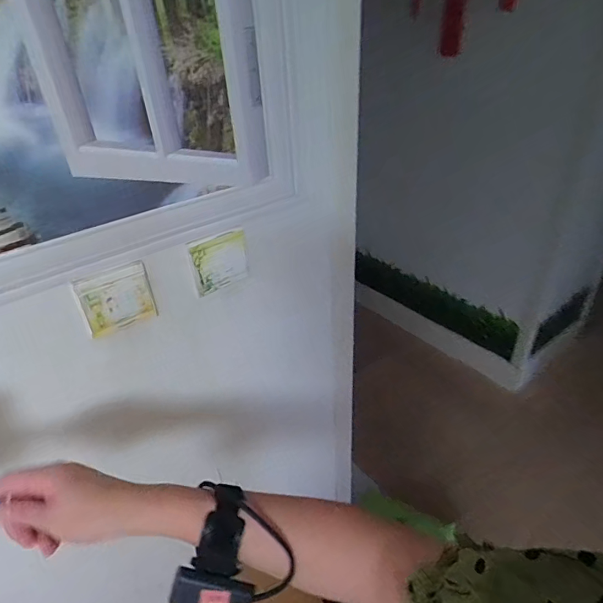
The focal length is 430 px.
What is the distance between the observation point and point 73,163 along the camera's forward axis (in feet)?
1.529

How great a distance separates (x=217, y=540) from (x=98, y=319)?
12.25 inches

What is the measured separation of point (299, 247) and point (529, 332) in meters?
1.733

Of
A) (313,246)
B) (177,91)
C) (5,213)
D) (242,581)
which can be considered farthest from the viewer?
(313,246)

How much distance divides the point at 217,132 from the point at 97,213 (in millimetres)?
179

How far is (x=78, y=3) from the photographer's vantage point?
1.356 ft

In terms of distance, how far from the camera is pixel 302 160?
2.101ft

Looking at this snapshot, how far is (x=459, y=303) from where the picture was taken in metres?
2.148

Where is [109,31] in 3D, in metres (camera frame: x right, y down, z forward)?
(-0.196, -0.276, 0.439)

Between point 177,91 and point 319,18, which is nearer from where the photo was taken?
point 177,91

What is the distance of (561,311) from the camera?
6.419 feet

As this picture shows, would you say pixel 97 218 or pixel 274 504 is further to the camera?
pixel 97 218

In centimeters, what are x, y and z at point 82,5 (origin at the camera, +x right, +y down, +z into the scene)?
(-21.2, -28.7, 41.6)

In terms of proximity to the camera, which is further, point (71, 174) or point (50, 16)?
point (71, 174)

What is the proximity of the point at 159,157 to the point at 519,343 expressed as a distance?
6.762 ft

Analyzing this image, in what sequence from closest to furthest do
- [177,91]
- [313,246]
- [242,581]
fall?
[242,581] < [177,91] < [313,246]

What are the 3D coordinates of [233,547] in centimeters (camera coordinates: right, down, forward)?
(-6.0, 21.6, 37.6)

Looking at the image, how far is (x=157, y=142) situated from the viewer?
51.0 centimetres

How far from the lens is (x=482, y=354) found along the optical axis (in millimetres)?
2126

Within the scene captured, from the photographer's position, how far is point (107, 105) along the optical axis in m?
0.464

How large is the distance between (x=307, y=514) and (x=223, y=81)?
1.631ft

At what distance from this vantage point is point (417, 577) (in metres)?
0.325

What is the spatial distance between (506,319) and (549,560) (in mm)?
1917
